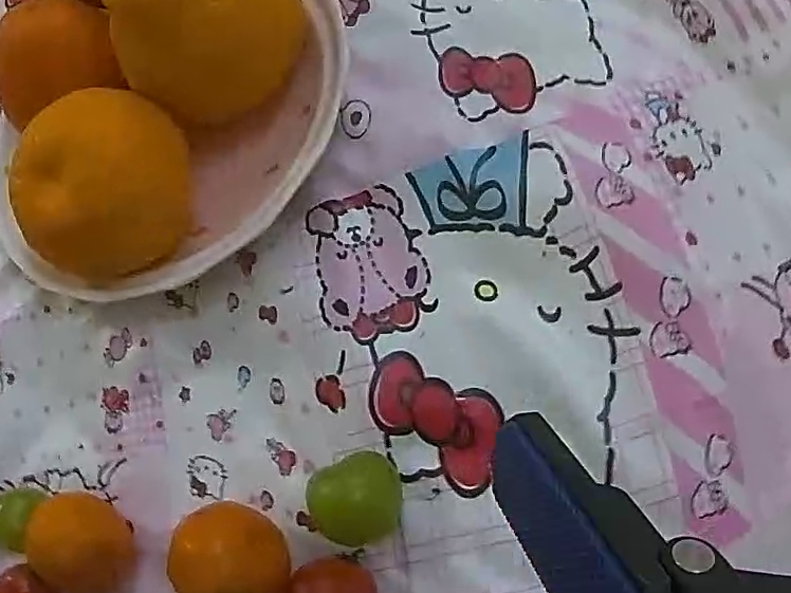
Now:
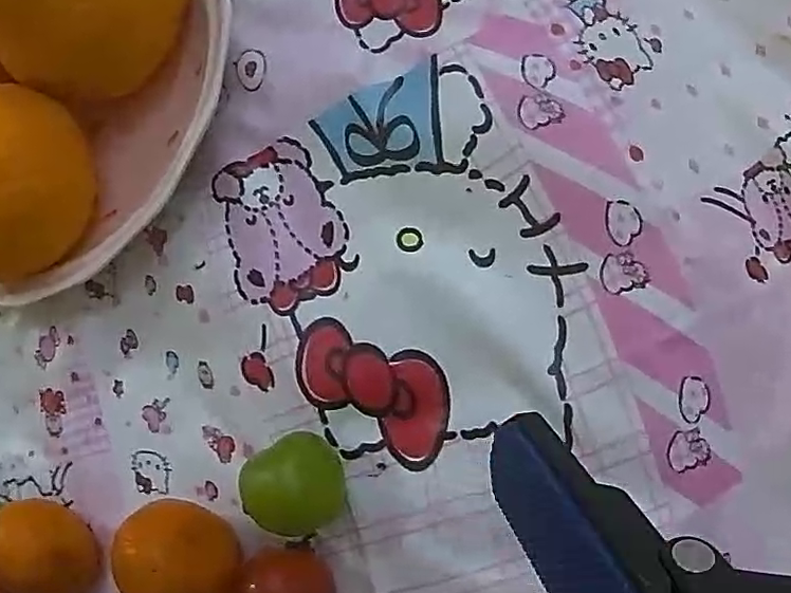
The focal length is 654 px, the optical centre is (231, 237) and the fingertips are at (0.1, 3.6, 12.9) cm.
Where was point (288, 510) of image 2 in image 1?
[350, 523]
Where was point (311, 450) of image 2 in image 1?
[378, 469]
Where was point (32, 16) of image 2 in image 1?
[169, 31]
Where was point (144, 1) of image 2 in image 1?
[269, 37]
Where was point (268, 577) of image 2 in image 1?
[317, 585]
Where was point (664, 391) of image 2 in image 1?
[694, 446]
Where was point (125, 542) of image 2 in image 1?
[184, 538]
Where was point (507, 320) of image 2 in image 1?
[565, 370]
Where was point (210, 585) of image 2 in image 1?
[265, 586]
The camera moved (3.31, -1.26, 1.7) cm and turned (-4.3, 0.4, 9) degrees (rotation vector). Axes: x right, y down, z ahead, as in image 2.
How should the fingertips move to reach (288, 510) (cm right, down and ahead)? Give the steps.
Match in image 1: (350, 523)
Lens distortion: too large to triangulate
Depth ≈ 18.4 cm
Right of the camera ≈ 1.7 cm
Down from the camera ≈ 8.2 cm
Offset = (right, down, depth) − fingertips = (1.7, 8.2, 18.4) − (0.1, 3.6, 12.9) = (1.6, 4.6, 5.5) cm
Is that point where the fingertips would close? no
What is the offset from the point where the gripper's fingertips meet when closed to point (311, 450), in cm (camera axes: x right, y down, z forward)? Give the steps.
Match in image 1: (378, 469)
Lens distortion: too large to triangulate
Depth ≈ 19.2 cm
Right of the camera ≈ 2.5 cm
Down from the camera ≈ 6.5 cm
Offset = (right, down, depth) − fingertips = (2.5, 6.5, 19.2) − (0.1, 3.6, 12.9) = (2.4, 2.9, 6.3) cm
Is that point where the fingertips would close? no
